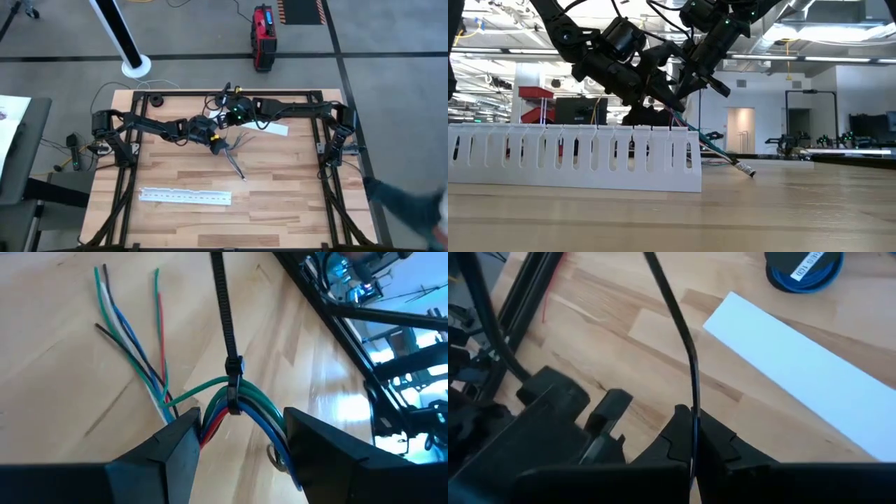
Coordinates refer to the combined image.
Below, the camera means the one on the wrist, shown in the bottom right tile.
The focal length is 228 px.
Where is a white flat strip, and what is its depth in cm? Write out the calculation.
Pixel: (798, 378)
Opposite edges: (795, 398), (829, 351)
Apparent span = √((829 − 795)² + (398 − 351)²) = 58 px
Physical span ≈ 5.3 cm
Depth = focal length × physical span / apparent span = 228 × 5.3 / 58 = 20.8 cm
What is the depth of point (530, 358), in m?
0.404
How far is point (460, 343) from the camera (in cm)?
40.6
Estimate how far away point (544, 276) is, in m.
0.408
